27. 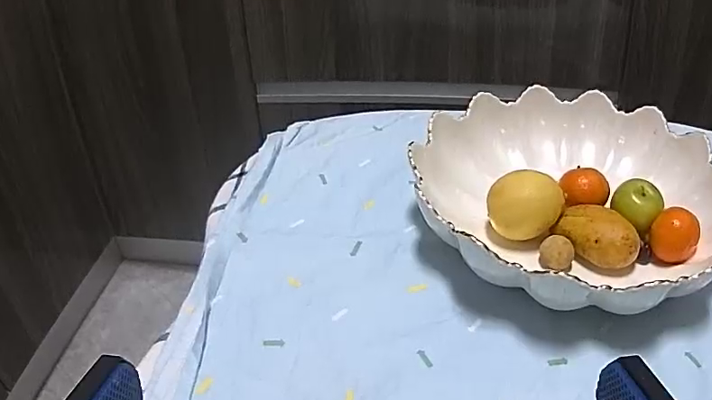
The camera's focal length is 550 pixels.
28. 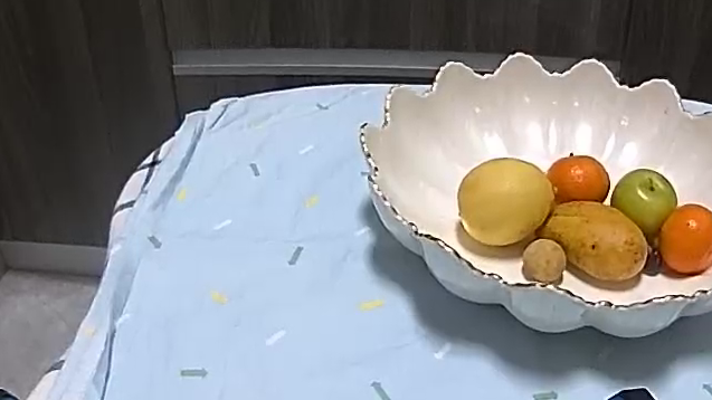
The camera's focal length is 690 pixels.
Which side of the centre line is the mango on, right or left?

right

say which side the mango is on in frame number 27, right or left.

right

